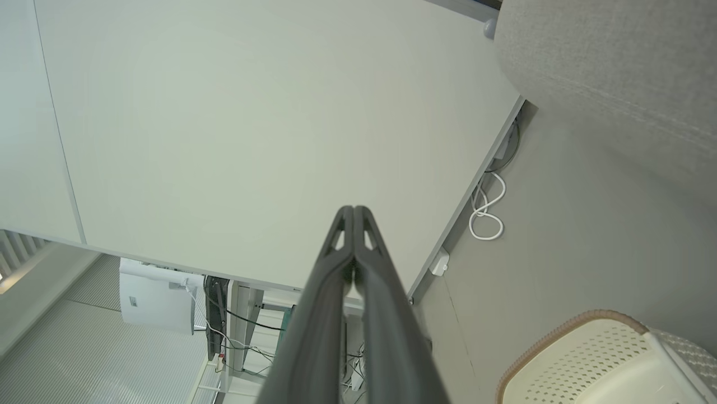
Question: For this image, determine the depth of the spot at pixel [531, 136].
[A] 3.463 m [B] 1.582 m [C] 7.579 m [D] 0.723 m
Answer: D

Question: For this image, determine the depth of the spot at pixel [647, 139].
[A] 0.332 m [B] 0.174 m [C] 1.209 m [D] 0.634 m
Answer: B

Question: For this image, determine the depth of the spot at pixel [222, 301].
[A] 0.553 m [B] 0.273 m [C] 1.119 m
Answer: C

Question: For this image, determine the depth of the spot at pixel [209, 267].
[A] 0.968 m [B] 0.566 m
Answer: A

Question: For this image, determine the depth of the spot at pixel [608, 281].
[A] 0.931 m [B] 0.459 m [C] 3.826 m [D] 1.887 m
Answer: B

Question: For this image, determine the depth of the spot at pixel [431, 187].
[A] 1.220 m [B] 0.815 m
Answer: B

